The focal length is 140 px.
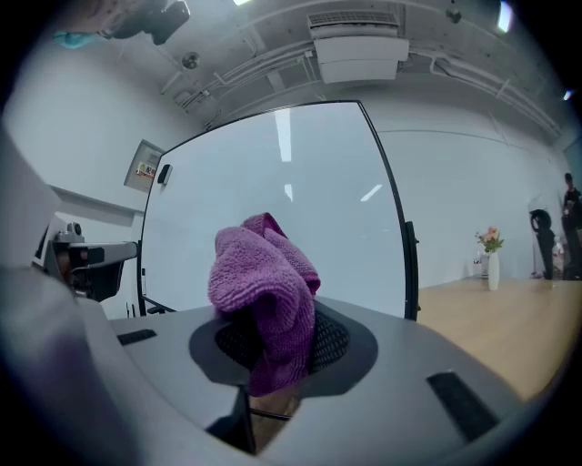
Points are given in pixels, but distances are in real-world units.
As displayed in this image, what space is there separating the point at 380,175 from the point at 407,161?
1.015m

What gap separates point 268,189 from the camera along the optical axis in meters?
0.429

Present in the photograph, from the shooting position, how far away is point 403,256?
30.8 centimetres

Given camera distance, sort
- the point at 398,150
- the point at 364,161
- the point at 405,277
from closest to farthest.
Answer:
the point at 405,277 < the point at 364,161 < the point at 398,150

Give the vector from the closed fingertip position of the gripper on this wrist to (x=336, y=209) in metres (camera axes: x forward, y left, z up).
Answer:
(0.267, -0.150, 0.106)

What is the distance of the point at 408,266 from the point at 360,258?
0.145 m

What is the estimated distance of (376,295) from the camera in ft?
1.005

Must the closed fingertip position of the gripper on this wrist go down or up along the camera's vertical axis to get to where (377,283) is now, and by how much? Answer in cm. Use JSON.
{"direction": "down", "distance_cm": 9.4}

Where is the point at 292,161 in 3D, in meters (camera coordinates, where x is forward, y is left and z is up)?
(0.432, -0.020, 0.225)

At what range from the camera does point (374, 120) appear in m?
1.019

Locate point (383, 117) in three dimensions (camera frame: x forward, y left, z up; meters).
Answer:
(0.987, -0.982, 1.124)

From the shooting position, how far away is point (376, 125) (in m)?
1.008

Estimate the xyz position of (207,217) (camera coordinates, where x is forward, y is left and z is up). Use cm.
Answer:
(46.2, 28.8, 4.2)

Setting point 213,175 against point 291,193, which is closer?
point 291,193

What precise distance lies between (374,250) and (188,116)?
255.5cm

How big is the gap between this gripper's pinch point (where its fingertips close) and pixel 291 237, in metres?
0.282

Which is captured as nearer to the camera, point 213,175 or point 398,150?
point 213,175

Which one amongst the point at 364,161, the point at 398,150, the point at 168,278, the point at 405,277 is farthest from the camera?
the point at 398,150

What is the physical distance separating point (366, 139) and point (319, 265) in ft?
1.494

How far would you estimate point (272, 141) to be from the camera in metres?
0.466

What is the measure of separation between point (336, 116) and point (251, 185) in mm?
433

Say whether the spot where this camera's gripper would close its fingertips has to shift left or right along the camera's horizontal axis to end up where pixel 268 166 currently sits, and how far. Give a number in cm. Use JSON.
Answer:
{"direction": "left", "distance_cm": 5.4}

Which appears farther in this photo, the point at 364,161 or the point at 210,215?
the point at 210,215

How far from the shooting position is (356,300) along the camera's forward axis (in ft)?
1.036

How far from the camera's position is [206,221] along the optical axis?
0.459 meters

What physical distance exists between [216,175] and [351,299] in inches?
24.64

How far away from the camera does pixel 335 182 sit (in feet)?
1.276
